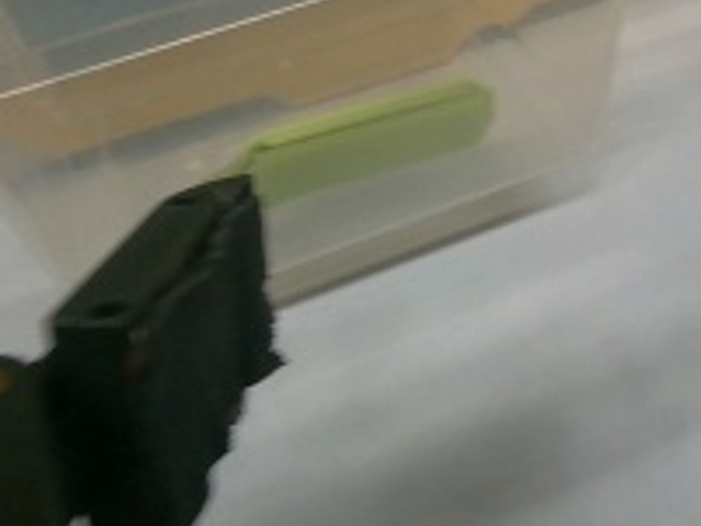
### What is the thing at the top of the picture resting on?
The see-through plastic container is resting on a pale, whitish surface.

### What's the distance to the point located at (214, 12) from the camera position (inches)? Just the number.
3.8

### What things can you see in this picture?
I can see a see-through plastic container with a green piece and something tan, a pale surface, and part of a black gripper.

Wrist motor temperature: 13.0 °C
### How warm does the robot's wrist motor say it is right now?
The wrist motor temperature reads 13.0 °C.

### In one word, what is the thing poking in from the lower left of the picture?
Gripper

